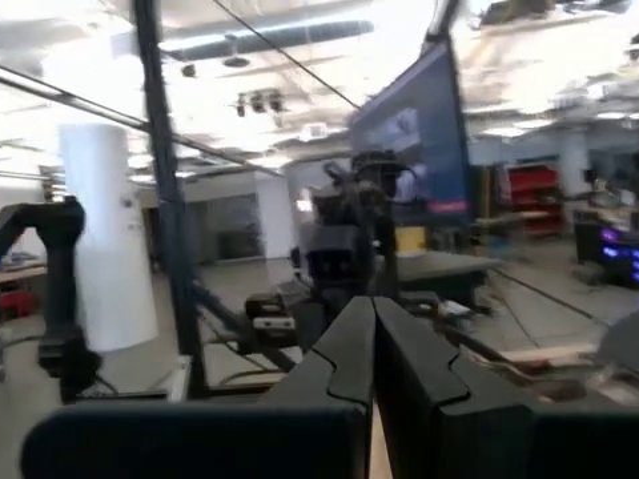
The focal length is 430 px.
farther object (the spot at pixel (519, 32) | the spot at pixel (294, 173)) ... The spot at pixel (294, 173)
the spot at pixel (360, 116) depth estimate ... 1.47m
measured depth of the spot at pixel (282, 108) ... 4.82m
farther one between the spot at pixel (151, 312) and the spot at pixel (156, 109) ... The spot at pixel (151, 312)
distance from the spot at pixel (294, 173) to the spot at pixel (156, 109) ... 4.18m
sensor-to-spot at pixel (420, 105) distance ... 1.10m
